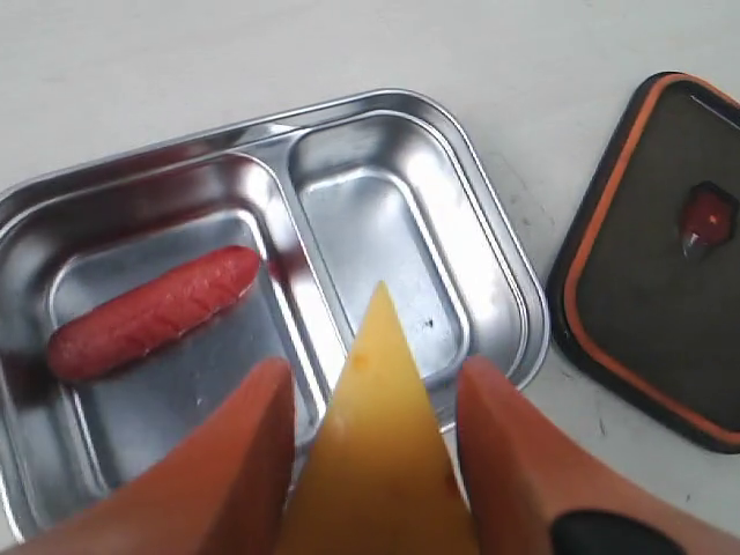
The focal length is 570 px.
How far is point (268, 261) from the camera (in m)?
0.291
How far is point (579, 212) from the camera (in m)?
0.346
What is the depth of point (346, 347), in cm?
24.0
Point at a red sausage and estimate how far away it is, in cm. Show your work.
Pixel: (145, 318)
Edges: (141, 286), (169, 342)
Apparent size = sqrt((169 - 141)^2 + (342 - 286)^2) = 63 px
Actual size ≈ 2.8 cm
Distance = focal length * actual size / apparent size = 570 * 2.8 / 63 = 25.3 cm
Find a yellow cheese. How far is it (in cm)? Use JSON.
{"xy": [376, 490], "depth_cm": 9.5}
